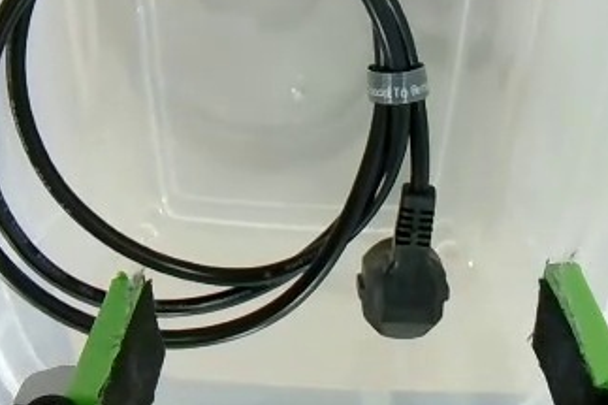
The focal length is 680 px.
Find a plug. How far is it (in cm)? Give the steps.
Pixel: (401, 279)
Edges: (362, 268), (437, 258)
Apparent size = √((437 - 362)² + (268 - 258)²) = 76 px
True size ≈ 2.8 cm
Distance from the camera = focal length · true size / apparent size = 680 · 2.8 / 76 = 25.1 cm
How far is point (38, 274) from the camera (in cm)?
20.7
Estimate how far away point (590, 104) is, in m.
0.220
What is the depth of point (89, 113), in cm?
25.1
